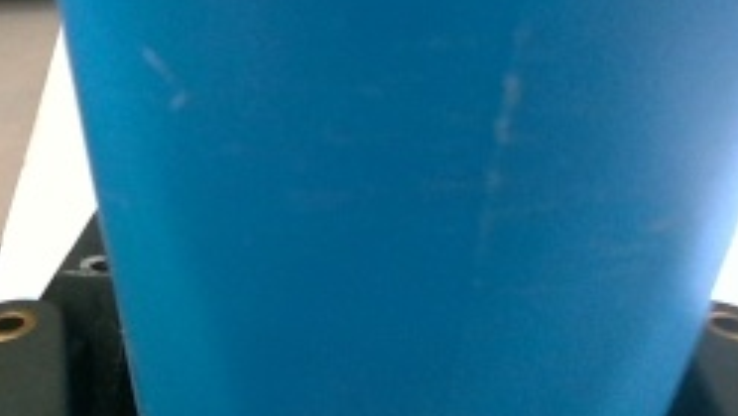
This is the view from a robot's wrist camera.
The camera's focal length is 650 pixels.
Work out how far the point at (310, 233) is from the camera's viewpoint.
4.7 cm
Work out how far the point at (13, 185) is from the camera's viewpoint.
121.1 cm
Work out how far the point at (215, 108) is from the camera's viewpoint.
4.2 cm
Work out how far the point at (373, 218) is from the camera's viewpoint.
4.6 cm
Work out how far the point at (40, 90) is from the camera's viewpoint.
149.0 cm
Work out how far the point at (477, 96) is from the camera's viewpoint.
4.2 cm
